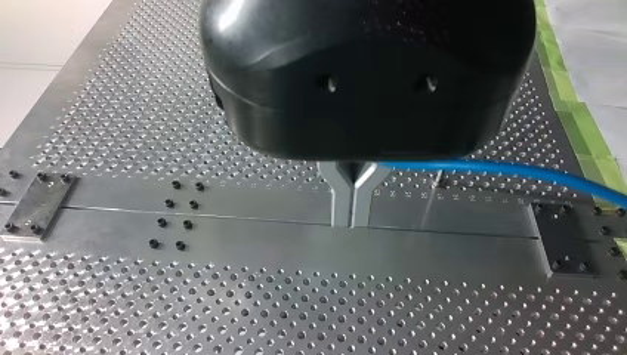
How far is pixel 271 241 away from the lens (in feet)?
1.714

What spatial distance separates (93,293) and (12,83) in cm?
130.9

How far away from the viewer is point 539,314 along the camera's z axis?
0.470m

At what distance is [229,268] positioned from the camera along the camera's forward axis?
501mm

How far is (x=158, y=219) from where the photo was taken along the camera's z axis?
537mm

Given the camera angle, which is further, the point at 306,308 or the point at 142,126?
the point at 142,126

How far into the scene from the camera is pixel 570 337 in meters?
0.453

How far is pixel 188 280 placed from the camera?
0.490 metres

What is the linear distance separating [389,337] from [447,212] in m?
0.183

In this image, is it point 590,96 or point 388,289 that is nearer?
point 388,289

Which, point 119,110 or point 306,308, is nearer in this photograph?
point 306,308

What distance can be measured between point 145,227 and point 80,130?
0.214 metres

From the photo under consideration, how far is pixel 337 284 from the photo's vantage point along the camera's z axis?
1.599 ft

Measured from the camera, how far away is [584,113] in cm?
68.2

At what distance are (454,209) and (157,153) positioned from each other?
0.400m

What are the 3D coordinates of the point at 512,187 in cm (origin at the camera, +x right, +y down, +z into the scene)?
(25.1, -0.6, 58.3)

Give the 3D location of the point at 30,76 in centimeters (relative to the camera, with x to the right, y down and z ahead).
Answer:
(-93.0, -37.2, 145.2)
